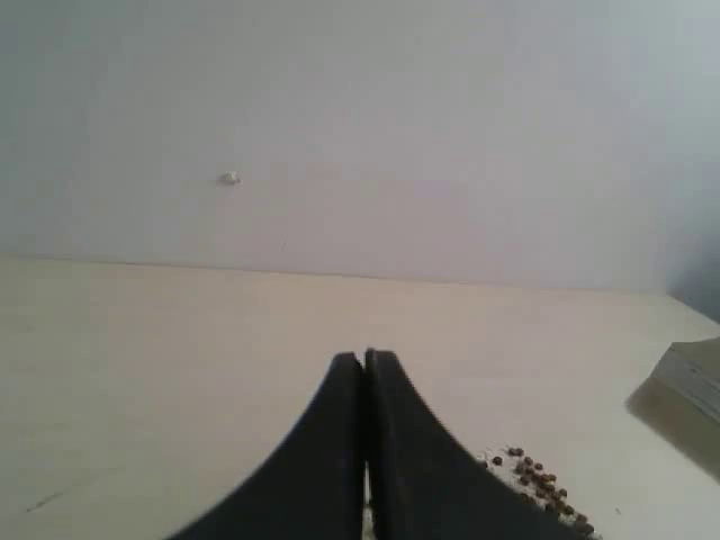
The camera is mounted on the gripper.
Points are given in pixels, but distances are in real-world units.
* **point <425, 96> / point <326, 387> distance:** 25.3in
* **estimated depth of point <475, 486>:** 2.7in
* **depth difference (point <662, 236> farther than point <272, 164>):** 10.8in
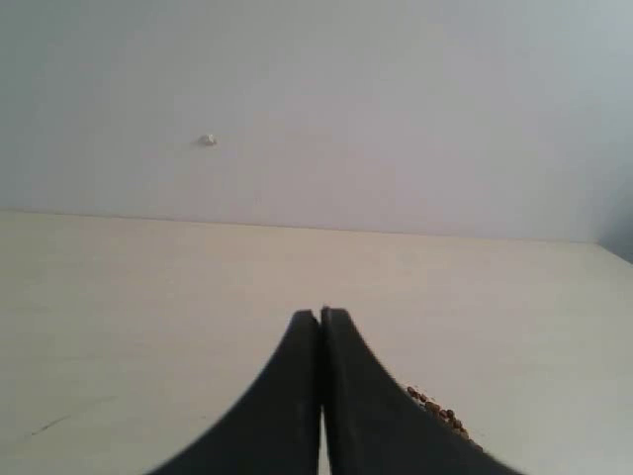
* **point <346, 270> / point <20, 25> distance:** 19.4in
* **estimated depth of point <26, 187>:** 24.7in
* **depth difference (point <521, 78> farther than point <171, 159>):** 5.0in
